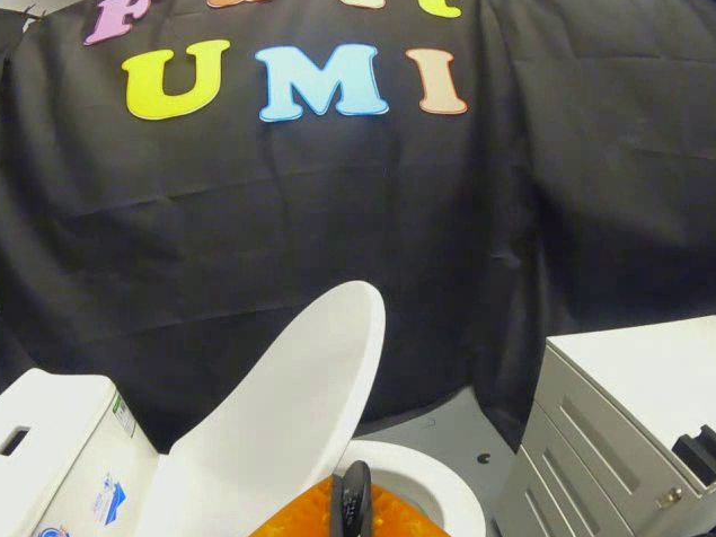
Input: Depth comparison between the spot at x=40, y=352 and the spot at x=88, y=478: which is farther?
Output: the spot at x=40, y=352
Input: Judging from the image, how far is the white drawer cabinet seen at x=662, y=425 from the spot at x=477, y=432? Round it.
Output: 0.89 meters
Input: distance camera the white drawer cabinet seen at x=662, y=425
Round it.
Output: 0.26 meters
